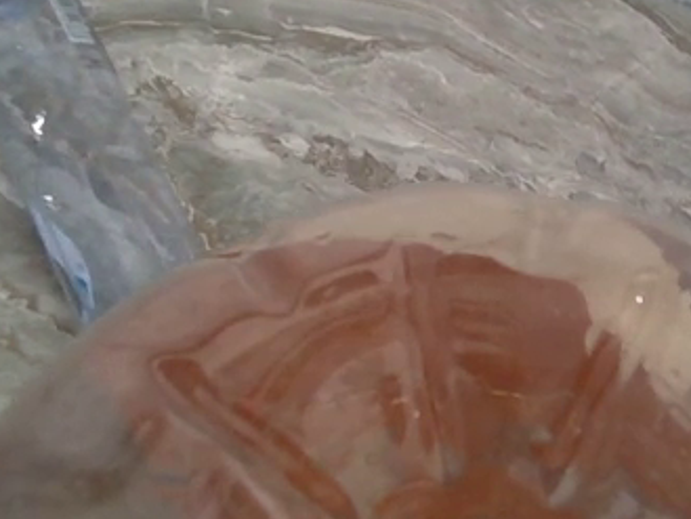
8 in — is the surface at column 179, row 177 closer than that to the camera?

No.

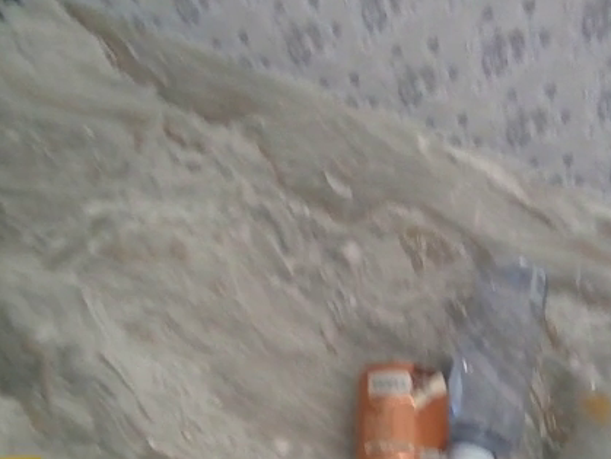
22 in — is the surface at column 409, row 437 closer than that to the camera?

Yes.

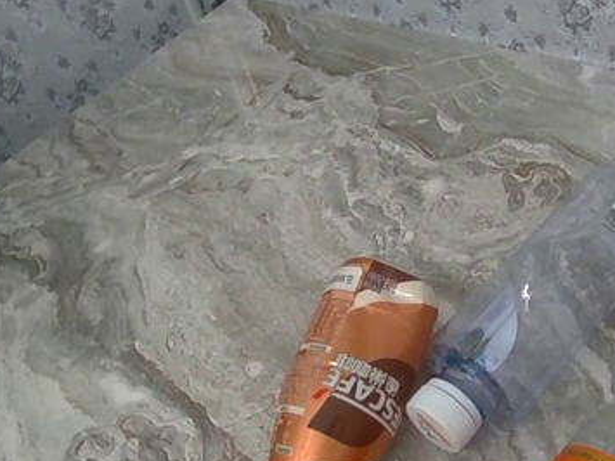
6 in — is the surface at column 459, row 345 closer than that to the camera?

No.

